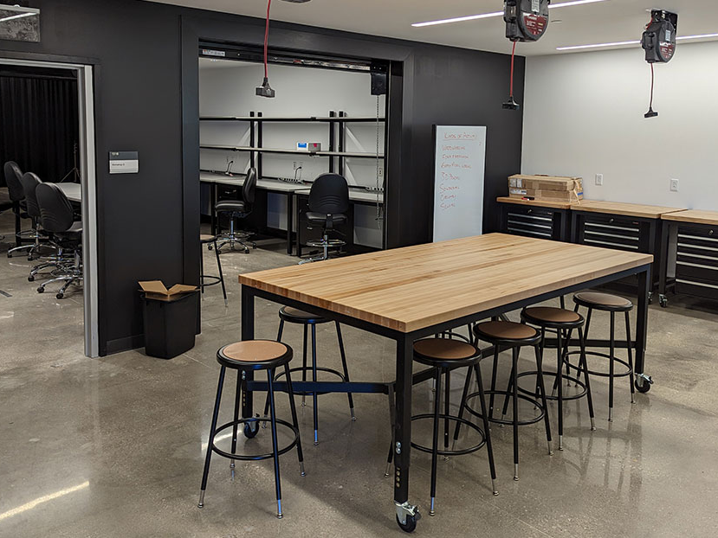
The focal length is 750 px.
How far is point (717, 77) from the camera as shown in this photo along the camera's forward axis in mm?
6767

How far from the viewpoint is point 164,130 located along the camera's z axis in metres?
5.19

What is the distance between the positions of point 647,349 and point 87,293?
156 inches

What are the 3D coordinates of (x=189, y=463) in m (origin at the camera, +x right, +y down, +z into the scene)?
(-0.79, 0.90, 3.46)

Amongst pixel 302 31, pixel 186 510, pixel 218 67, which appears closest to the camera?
pixel 186 510

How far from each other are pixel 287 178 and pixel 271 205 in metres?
0.43

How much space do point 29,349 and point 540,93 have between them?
5760 millimetres

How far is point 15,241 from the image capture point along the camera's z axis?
9.57m

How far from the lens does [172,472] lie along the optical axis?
11.0 ft

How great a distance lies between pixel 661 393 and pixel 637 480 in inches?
51.3

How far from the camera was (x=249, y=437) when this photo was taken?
3.76 meters

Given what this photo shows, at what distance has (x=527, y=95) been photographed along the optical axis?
27.2ft

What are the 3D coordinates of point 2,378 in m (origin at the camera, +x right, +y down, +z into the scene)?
(-2.20, 0.67, 4.58)

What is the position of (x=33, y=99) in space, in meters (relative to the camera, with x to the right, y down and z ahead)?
(-4.93, -2.58, 11.27)

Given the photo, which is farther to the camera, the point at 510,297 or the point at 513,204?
the point at 513,204

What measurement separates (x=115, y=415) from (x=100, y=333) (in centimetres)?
117

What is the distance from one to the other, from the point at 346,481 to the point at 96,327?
2.49m

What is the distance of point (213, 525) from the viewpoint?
292 centimetres

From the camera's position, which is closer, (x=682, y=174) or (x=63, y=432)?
(x=63, y=432)

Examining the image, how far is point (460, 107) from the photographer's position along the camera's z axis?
7558 mm

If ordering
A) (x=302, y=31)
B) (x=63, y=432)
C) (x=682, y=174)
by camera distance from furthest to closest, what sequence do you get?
(x=682, y=174) → (x=302, y=31) → (x=63, y=432)

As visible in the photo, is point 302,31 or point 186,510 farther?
point 302,31

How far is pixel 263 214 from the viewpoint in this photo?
33.6ft
